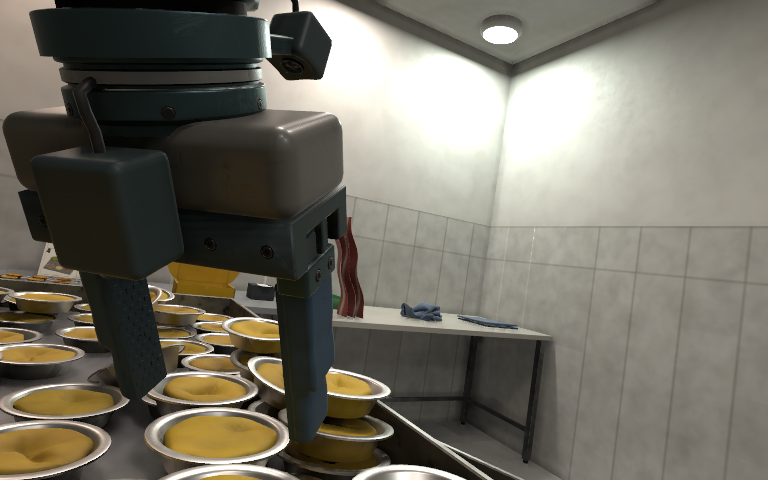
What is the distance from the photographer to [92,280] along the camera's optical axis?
0.617ft

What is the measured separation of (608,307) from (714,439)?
766 millimetres

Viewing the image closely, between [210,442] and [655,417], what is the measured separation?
102.62 inches

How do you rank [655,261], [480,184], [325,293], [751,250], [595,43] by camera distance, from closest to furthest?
[325,293], [751,250], [655,261], [595,43], [480,184]

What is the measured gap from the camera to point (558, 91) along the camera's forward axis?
3.115m

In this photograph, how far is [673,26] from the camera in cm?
246.7

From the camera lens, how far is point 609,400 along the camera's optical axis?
2455mm

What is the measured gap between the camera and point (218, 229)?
0.144m

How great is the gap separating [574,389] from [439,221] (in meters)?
1.387

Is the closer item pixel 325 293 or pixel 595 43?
pixel 325 293

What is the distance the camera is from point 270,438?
213 millimetres

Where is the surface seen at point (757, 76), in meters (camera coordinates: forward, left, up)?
(2.080, -1.724, 0.755)

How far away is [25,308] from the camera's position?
1.518 ft

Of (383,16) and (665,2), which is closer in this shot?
(665,2)

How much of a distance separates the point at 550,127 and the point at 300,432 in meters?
3.289

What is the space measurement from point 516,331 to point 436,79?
1828mm

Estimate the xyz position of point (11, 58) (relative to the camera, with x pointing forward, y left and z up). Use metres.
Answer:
(2.099, 1.735, 0.845)

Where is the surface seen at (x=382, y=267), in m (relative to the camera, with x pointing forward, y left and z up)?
(3.054, 0.010, -0.186)

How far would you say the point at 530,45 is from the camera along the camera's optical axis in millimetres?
3244

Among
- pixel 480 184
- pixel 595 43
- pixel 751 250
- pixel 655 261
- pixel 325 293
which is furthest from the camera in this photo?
pixel 480 184

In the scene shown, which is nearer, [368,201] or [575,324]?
[575,324]

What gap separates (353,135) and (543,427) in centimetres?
219.9

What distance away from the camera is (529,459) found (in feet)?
9.162
